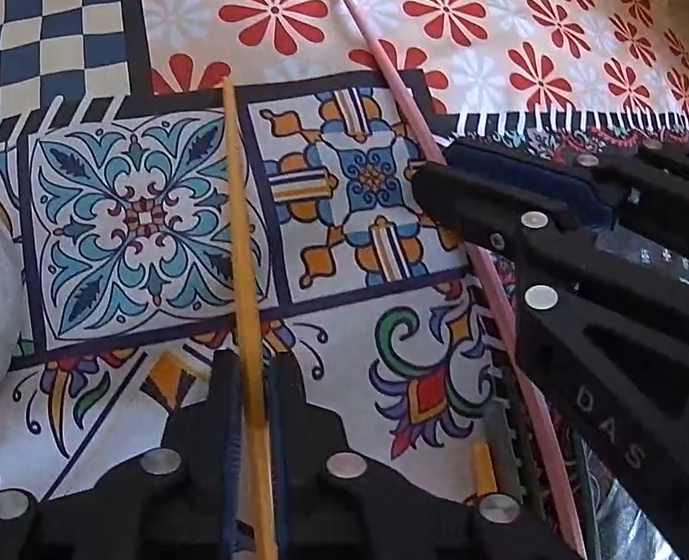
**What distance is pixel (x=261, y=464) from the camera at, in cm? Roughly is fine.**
12

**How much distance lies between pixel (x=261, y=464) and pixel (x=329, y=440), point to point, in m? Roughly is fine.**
0.04

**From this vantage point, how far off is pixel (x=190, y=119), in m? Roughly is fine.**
0.14

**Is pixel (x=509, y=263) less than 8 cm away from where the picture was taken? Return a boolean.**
false

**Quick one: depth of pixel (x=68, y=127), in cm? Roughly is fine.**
12

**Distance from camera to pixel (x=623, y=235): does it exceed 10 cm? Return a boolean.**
true

